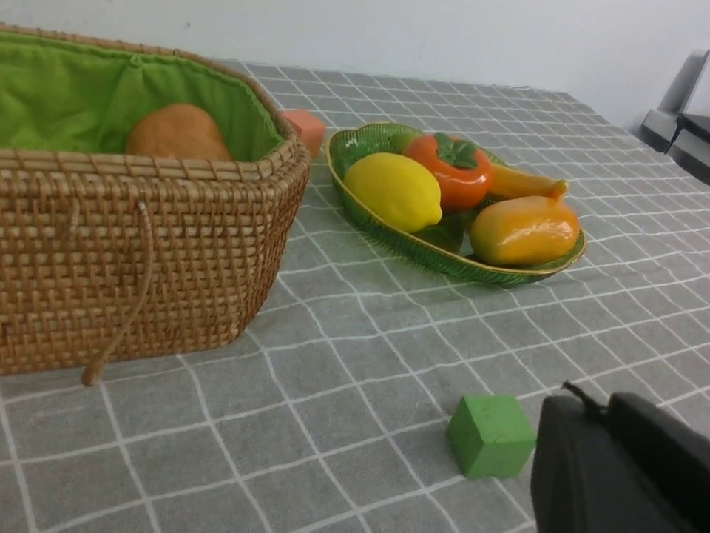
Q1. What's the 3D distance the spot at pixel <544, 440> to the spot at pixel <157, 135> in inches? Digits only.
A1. 13.1

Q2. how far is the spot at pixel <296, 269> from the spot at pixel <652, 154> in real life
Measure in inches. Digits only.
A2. 31.0

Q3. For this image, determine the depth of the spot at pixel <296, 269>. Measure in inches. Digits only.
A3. 19.8

